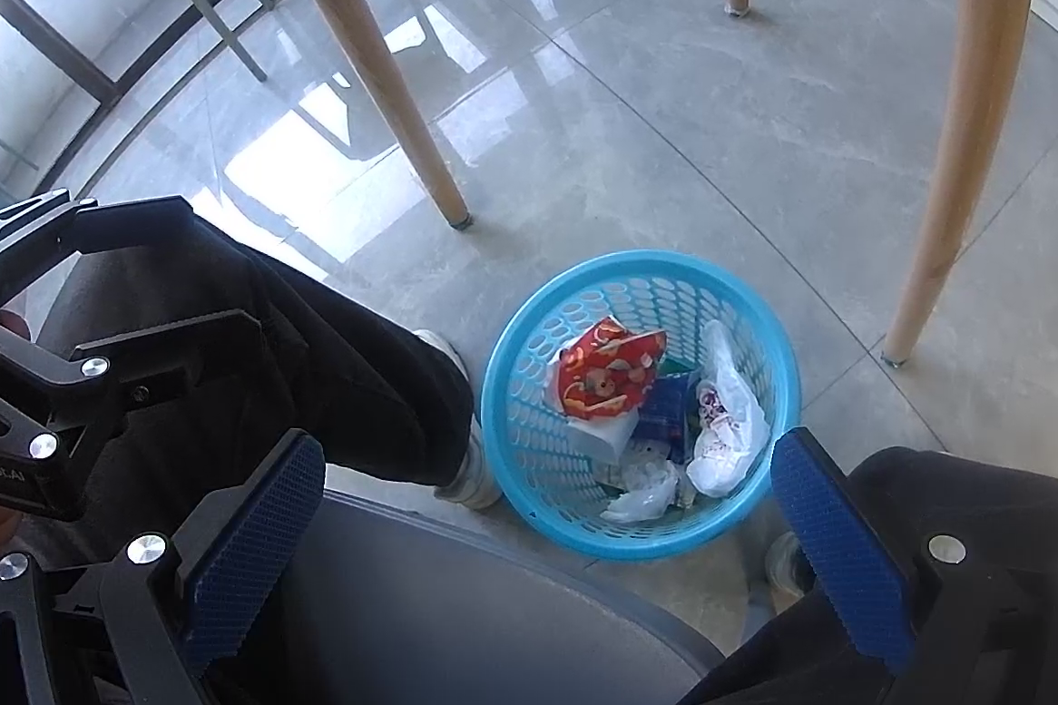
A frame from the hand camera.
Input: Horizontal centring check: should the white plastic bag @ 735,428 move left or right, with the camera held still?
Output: left
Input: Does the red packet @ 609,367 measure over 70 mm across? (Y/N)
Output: Y
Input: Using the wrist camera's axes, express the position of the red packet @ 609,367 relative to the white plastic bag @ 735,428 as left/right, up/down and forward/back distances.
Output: 105 mm to the left, then 46 mm up, then 83 mm forward
